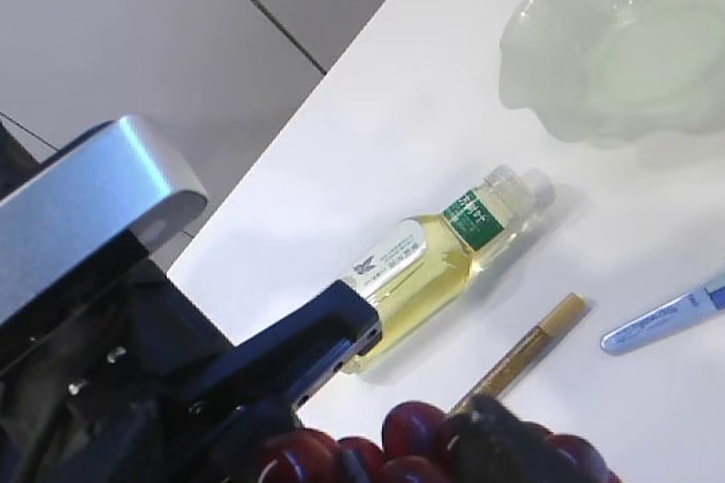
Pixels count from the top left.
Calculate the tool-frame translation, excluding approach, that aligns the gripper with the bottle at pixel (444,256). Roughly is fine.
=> right: 11 centimeters, then down: 12 centimeters
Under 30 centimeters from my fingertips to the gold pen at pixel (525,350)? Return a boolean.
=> false
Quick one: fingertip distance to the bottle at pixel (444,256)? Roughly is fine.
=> approximately 39 centimeters
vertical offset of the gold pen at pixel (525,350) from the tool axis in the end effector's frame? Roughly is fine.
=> down: 16 centimeters
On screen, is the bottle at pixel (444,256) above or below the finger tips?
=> above
